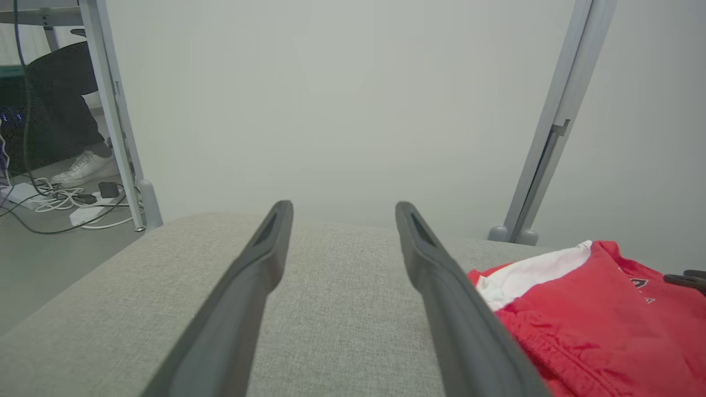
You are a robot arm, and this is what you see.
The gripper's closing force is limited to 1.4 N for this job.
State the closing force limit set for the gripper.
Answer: 1.4 N
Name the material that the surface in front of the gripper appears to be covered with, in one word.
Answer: Fabric
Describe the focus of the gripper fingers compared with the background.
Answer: The gripper fingers are blurry, while the background is fairly sharp.
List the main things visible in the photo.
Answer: A red and white garment, a grey fabric surface, pale panels with metal posts, cables, and part of a person wearing white shoes are visible.
The floor at (55, 261) is less than 60in from camera, true? Format: JSON
Answer: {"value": true}
